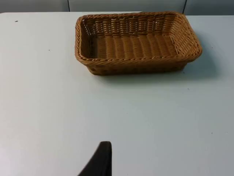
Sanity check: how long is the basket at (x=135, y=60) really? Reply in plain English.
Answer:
My estimate is 29.7 cm.
